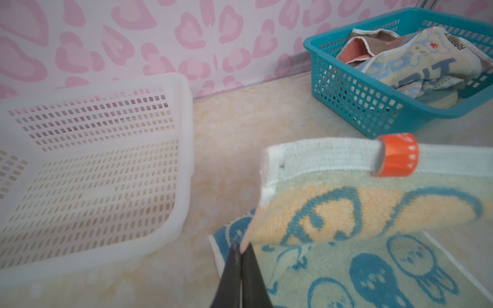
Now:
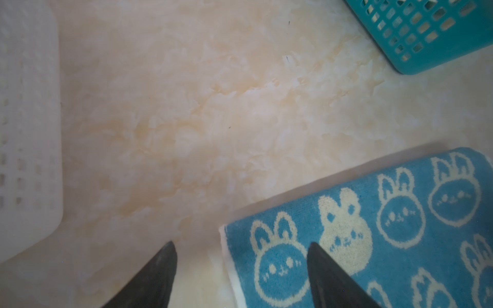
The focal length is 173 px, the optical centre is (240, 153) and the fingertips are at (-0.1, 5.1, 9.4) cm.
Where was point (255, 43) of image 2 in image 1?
[283, 137]
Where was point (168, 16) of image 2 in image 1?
[234, 129]
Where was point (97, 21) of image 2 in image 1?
[199, 134]
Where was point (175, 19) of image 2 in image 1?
[238, 129]
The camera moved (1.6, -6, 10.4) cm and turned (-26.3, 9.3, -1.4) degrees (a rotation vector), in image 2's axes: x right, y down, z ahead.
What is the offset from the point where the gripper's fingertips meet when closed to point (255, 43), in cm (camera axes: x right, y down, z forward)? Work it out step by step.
Match in image 1: (283, 137)
Lens distortion: small
With the camera's turn undone = (283, 137) rotated by (26.3, -9.3, 1.4) degrees = (260, 49)
Disparity in y = 49 − 43 = 6 px, too small to triangulate
Depth by eye ≈ 19.3 cm
Right of the camera ≈ 1.7 cm
Down from the camera ≈ -11.5 cm
From the fingertips = (right, down, depth) − fingertips = (1.7, -11.5, 19.3) − (-0.1, 5.1, 9.4) = (1.8, -16.6, 9.9) cm
Is that point where the fingertips would close? no
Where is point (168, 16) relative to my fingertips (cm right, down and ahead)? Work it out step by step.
Match in image 1: (234, 129)
Lens distortion: small
With the camera's turn undone = (234, 129) rotated by (26.3, -9.3, 1.4) degrees = (203, 33)
Disparity in x = 203 − 168 = 35 px
Pixels from centre = 203 − 240 = -37 px
Depth = (focal length × move right − pixels from centre × move ahead) ÷ disparity = (173 × 1.6 − (-37) × 10.4) ÷ 35 = (276.8 − (-384.8)) ÷ 35 = 661.6 ÷ 35 = 18.9 cm
Right of the camera ≈ -7.9 cm
Down from the camera ≈ -14.0 cm
From the fingertips = (right, down, depth) − fingertips = (-7.9, -14.0, 18.9) − (-0.1, 5.1, 9.4) = (-7.8, -19.1, 9.5) cm
Is that point where the fingertips would close? no
